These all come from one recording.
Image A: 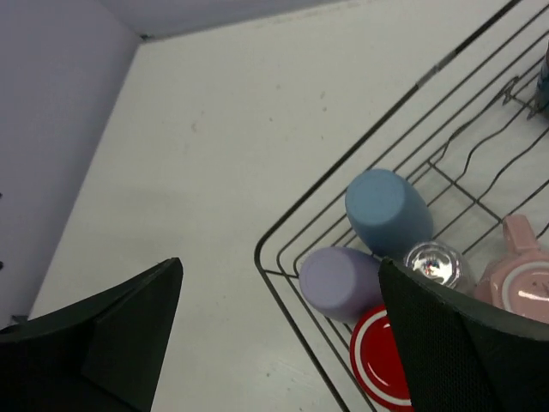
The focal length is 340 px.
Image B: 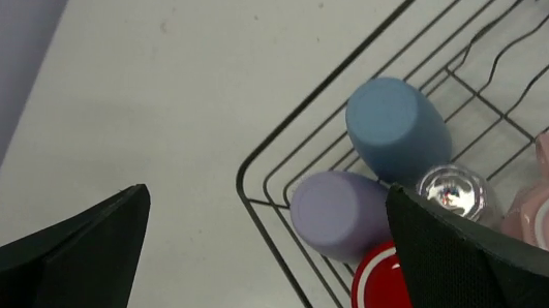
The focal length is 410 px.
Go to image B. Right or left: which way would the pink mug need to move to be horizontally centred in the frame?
left

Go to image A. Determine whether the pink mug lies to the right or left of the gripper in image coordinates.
right

